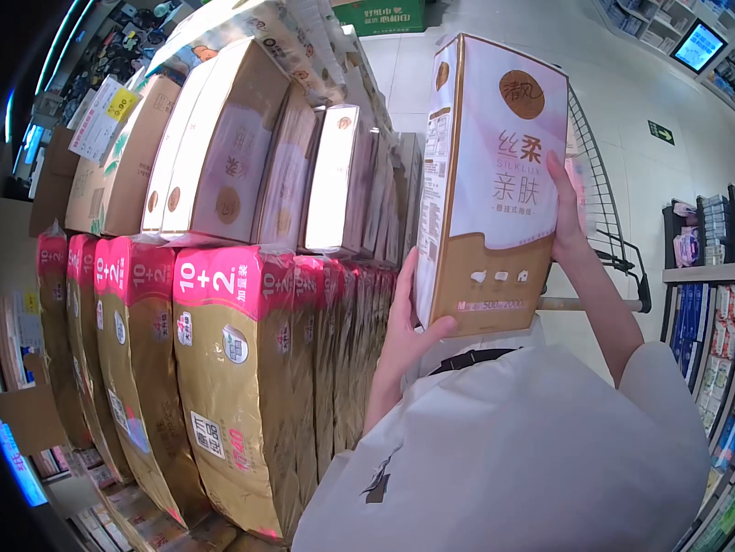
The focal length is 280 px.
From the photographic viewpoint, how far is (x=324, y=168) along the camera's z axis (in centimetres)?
60.3

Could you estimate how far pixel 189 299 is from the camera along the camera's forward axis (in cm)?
39.0

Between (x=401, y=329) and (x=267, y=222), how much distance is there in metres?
0.318

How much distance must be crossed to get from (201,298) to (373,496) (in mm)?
356

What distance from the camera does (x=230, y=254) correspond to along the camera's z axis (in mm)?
371

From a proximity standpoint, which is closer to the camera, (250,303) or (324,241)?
(250,303)

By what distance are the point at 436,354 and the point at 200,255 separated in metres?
0.418

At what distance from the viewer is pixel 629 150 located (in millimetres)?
1083

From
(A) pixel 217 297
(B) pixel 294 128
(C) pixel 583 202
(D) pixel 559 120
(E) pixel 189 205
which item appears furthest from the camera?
(C) pixel 583 202

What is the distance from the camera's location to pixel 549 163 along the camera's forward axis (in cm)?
24.2

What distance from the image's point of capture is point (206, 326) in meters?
0.376

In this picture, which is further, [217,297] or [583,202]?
[583,202]

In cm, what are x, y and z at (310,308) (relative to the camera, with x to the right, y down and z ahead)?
(-10.5, 6.0, 51.4)

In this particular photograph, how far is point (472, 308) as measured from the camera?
309 millimetres

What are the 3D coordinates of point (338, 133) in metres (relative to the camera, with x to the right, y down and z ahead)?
(-0.075, -0.332, 0.600)

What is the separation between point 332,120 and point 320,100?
6.9cm

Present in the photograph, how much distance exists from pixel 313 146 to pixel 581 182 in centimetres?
78.4

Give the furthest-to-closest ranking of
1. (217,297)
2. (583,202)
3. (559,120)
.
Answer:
(583,202), (217,297), (559,120)

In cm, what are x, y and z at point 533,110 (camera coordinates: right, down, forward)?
(17.0, -18.0, 22.4)

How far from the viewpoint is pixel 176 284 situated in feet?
1.312

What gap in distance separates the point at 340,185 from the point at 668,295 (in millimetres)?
1907

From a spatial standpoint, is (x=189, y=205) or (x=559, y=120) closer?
(x=559, y=120)

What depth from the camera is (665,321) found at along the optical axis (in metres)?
0.951
